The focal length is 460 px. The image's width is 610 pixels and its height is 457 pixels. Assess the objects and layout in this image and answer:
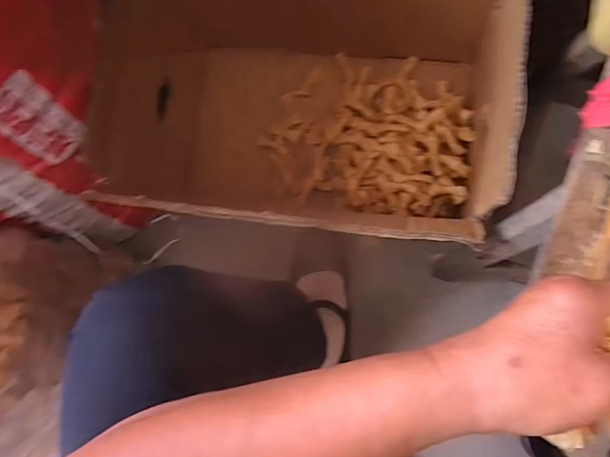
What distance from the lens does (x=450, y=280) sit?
64.8 cm

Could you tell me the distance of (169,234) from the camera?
0.760 meters

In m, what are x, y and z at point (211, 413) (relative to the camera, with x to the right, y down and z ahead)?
(-0.045, 0.090, 0.227)

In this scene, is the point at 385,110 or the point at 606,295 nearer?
the point at 606,295

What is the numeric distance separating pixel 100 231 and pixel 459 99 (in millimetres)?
548

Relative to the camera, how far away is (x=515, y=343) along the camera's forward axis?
0.202 metres

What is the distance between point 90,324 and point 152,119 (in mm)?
419

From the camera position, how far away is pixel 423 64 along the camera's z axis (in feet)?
2.232

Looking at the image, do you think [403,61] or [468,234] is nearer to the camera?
[468,234]

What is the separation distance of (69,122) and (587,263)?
1.625 feet

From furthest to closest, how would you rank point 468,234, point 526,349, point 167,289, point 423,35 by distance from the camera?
point 423,35 → point 468,234 → point 167,289 → point 526,349

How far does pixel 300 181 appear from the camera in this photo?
2.257 feet

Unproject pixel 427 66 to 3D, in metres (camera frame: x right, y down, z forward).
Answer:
(0.185, -0.244, 0.680)

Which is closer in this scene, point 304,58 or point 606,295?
point 606,295

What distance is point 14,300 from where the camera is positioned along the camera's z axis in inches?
18.20

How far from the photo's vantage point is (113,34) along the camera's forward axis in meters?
0.537

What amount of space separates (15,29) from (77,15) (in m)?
0.093

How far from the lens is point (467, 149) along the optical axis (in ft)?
2.104

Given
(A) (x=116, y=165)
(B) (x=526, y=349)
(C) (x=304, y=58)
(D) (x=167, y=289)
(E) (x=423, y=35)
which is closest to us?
(B) (x=526, y=349)

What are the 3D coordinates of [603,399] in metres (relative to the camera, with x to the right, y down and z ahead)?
(0.127, 0.073, 0.186)

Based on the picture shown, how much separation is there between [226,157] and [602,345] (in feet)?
1.920

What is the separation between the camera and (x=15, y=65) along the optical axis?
0.401m

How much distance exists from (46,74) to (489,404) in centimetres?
45.8
